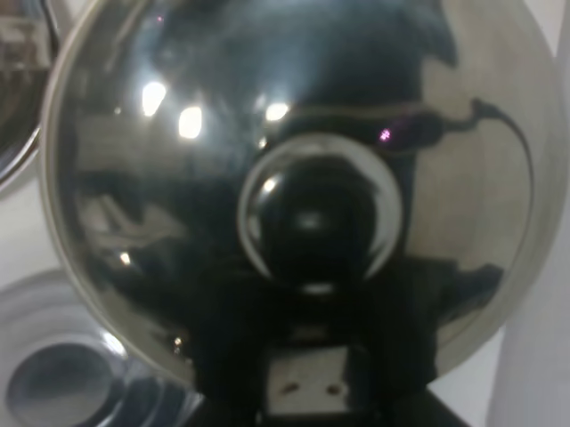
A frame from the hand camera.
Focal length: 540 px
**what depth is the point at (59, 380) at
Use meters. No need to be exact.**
0.22 m

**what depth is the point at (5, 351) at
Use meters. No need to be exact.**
0.21 m

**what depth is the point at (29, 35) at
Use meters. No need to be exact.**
0.18 m

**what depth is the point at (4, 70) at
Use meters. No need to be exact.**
0.18 m

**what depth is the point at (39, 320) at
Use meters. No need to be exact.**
0.21 m

